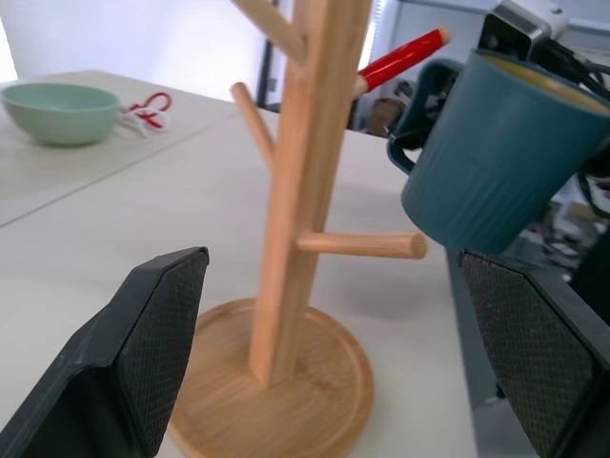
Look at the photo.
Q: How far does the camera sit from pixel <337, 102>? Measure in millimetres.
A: Around 143 mm
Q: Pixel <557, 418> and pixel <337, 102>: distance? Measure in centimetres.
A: Around 11.7 cm
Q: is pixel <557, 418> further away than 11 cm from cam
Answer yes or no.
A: No
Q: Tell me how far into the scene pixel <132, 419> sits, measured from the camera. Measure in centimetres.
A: Around 6.2 cm
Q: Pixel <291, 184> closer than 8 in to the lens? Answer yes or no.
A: Yes
